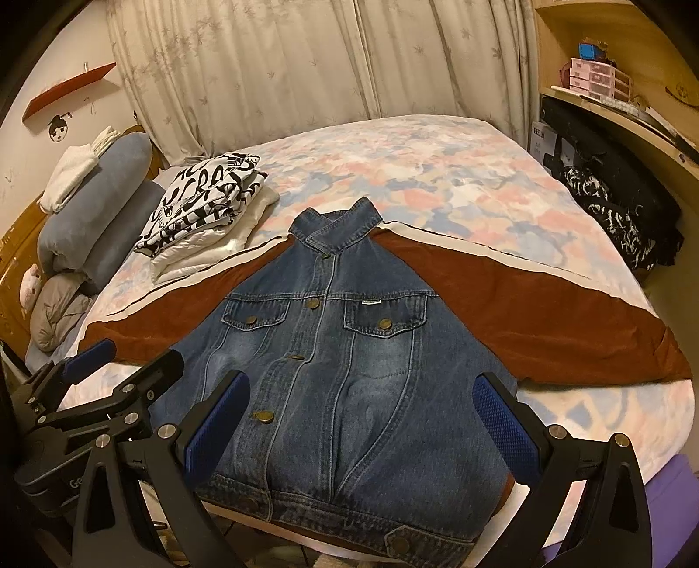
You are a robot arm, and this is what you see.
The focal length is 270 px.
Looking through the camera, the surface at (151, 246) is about 54.0 centimeters away.
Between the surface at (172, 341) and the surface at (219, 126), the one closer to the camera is the surface at (172, 341).
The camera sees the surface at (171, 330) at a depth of 42.0 centimeters.
